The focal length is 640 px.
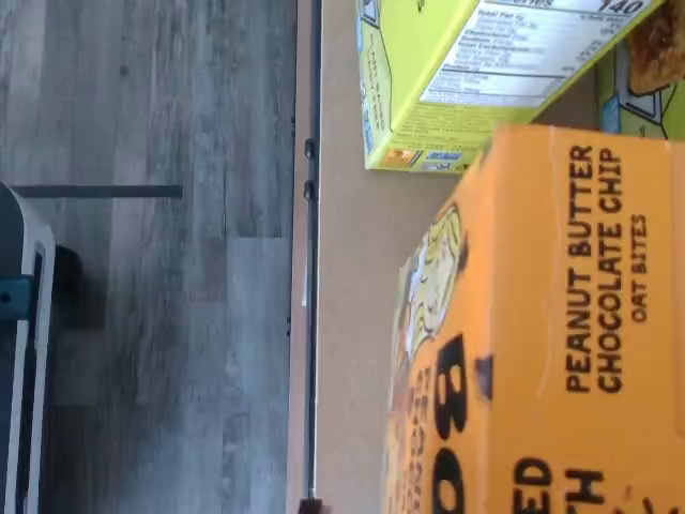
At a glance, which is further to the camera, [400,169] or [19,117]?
[19,117]

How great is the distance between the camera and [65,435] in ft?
3.009

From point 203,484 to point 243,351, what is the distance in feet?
0.631

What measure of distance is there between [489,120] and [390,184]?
63mm

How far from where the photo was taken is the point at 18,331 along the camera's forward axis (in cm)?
63.2

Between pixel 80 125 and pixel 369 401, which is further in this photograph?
pixel 80 125

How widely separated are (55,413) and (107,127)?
1.427 ft

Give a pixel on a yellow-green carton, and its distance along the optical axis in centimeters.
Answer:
(470,81), 19.7 centimeters

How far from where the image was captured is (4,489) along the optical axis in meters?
0.599

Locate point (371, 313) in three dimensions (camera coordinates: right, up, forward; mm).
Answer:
(8, -19, 268)

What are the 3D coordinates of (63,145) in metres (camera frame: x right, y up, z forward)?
(-0.443, 0.190, 0.999)

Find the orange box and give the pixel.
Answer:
(558, 331)

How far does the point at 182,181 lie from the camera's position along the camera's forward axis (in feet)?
3.289

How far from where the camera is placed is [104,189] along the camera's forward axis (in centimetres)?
98.9

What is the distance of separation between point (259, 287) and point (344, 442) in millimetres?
738

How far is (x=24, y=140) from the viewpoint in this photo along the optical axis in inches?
39.19

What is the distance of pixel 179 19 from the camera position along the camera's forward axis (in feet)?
3.464

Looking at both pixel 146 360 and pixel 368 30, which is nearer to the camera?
pixel 368 30

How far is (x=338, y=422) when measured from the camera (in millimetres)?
258
